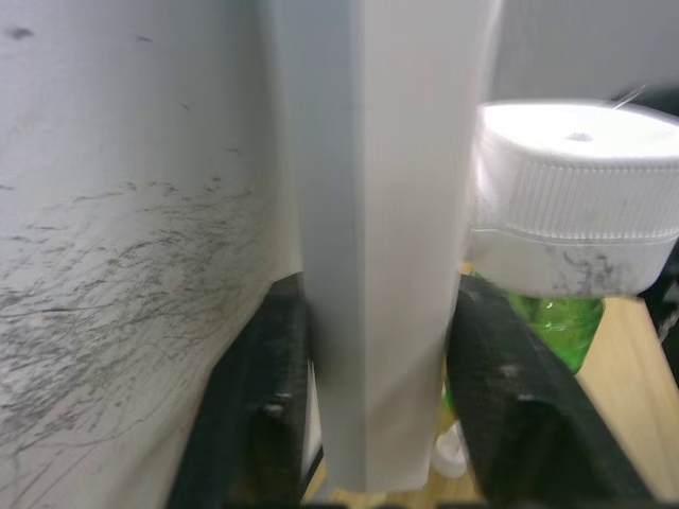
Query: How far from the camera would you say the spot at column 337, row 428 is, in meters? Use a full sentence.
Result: From the viewpoint of this photo, the spot at column 337, row 428 is 0.089 meters away.
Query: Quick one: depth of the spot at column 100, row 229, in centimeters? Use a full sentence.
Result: The camera is separated from the spot at column 100, row 229 by 7.8 centimeters.
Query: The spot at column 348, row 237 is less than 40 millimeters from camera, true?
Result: No.
